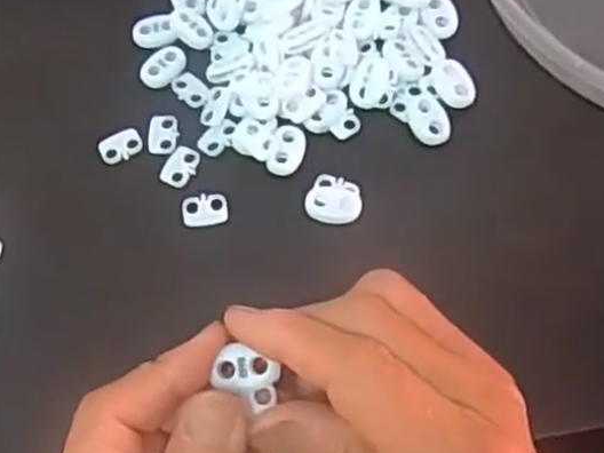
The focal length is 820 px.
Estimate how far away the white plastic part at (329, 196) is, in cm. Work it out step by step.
Edge pixels: (304, 202), (362, 202)
Physical size ~ 2.4 cm
Size in the image = 362 - 304 = 58 px
Distance = focal length * physical size / size in the image = 820 * 2.4 / 58 = 33.9 cm
